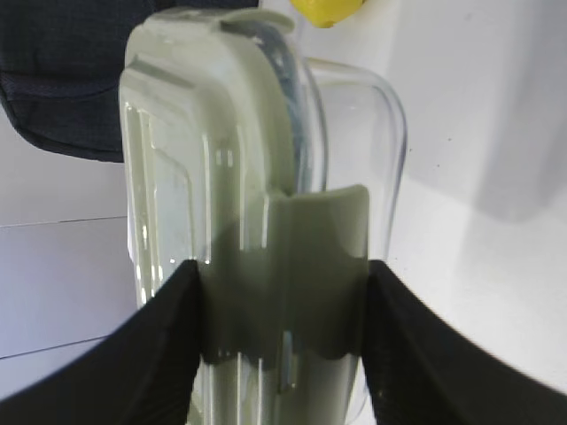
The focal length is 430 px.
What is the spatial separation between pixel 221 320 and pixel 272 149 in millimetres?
43

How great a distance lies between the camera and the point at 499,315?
0.187 m

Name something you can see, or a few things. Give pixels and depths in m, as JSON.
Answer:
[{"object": "bag", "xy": [62, 80], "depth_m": 0.299}]

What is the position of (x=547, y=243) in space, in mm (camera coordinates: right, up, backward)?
(101, -18, -168)

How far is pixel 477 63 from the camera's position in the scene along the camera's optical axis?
7.34 inches

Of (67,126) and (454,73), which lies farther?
(67,126)

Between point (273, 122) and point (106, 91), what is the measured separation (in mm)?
273

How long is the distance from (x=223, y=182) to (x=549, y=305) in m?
0.146

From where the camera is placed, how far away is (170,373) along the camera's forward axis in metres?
0.081

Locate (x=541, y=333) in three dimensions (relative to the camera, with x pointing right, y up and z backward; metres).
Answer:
(0.101, -0.054, -0.172)

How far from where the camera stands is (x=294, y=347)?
0.302 feet

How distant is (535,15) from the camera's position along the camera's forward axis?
16.4 cm

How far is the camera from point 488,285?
19.0 cm

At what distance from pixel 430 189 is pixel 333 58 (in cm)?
10.4

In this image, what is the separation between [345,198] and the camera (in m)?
0.088

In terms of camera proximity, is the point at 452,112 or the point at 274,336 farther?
the point at 452,112

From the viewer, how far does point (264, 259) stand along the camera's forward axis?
87mm

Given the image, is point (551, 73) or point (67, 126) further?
point (67, 126)
